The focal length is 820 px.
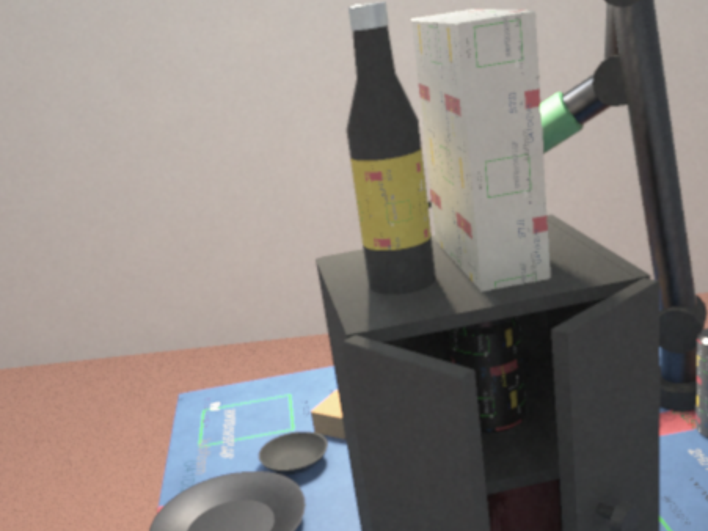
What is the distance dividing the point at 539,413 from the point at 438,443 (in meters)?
0.242

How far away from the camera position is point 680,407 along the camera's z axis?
106.1cm

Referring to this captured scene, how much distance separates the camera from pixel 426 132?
2.535ft

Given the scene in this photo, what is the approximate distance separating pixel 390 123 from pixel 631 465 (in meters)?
0.341

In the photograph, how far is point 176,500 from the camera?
3.291 ft

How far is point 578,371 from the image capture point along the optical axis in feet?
1.945

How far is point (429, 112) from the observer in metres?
0.745

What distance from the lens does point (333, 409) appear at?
1.133 metres

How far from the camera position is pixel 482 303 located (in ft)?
2.125

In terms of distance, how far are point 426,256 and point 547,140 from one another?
431 millimetres

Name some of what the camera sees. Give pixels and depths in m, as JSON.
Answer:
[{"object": "box", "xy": [485, 142], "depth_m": 0.635}, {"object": "bowl", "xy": [292, 451], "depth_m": 1.100}, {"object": "bottle", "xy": [386, 164], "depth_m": 0.658}]

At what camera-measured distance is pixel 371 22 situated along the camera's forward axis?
0.638 metres

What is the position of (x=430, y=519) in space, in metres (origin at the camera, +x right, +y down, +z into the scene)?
(0.058, 0.191, 0.608)

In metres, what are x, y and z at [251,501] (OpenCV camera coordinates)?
(-0.126, 0.293, 1.002)
